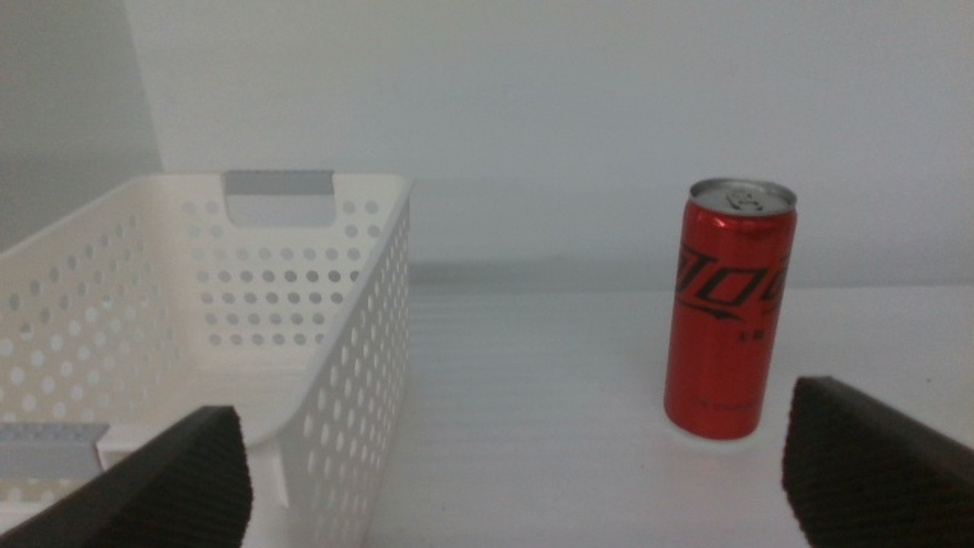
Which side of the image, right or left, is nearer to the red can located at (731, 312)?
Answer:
Right
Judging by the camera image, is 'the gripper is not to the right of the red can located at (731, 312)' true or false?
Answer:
True
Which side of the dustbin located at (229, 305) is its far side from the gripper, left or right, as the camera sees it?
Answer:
Left
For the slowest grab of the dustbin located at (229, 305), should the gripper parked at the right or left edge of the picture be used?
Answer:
Right
